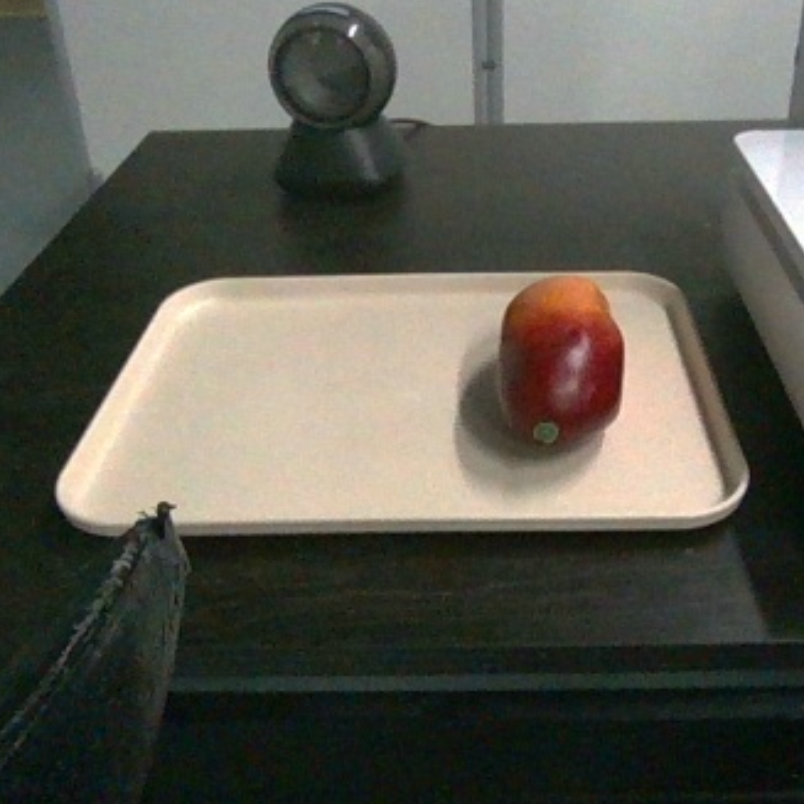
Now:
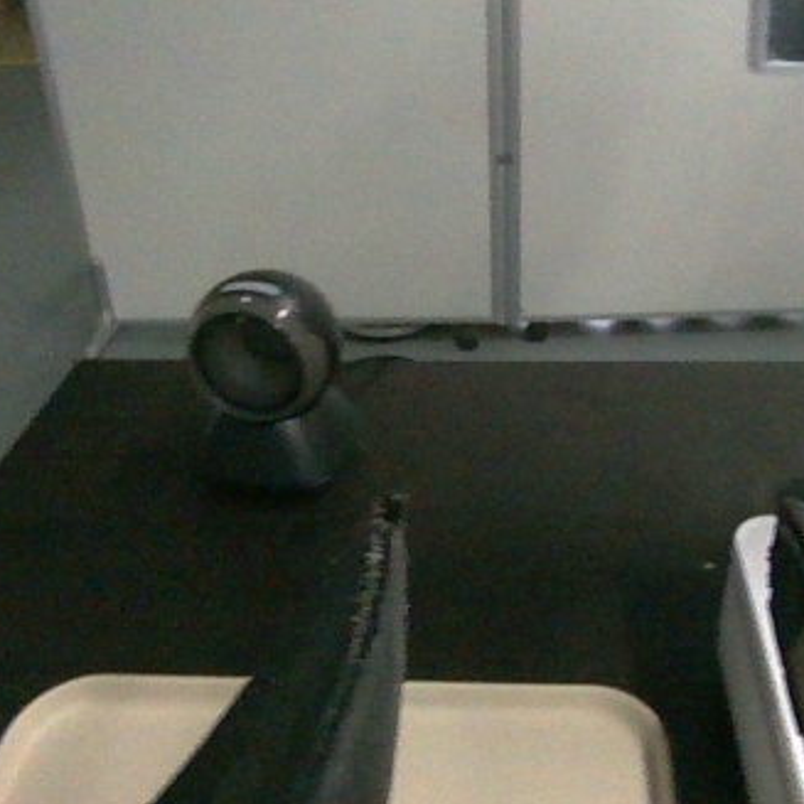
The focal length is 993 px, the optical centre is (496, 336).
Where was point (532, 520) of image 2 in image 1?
[559, 205]
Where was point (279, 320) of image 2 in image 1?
[350, 33]
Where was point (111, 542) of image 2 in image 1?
[208, 225]
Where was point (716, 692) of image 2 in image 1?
[719, 282]
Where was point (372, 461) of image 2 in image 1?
[419, 178]
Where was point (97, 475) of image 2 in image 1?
[185, 192]
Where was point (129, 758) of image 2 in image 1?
[257, 326]
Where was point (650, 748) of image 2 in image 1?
[670, 306]
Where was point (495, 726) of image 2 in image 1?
hidden
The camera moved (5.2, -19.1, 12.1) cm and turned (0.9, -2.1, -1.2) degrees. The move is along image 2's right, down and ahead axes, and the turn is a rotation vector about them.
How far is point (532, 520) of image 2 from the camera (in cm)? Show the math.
In image 1: (559, 205)
Lens distortion: small
Corrected for the turn = (559, 205) rotated by (-0.9, 2.1, 1.2) degrees = (598, 222)
Parallax in y = 222 - 520 = -298 px
Pixels from centre = 222 - 336 = -114 px
Depth = (focal length * move down - pixels from centre * move ahead) / parallax = (993 * (-19.1) - (-114) * 12.1) / (-298) = (-18966.3 - (-1379.4)) / (-298) = -17586.9 / (-298) = 59.0 cm
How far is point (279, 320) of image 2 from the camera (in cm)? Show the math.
In image 1: (350, 33)
Lens distortion: small
Corrected for the turn = (350, 33) rotated by (-0.9, 2.1, 1.2) degrees = (394, 49)
Parallax in y = 49 - 320 = -271 px
Pixels from centre = 49 - 336 = -287 px
Depth = (focal length * move down - pixels from centre * move ahead) / parallax = (993 * (-19.1) - (-287) * 12.1) / (-271) = (-18966.3 - (-3472.7)) / (-271) = -15493.6 / (-271) = 57.2 cm
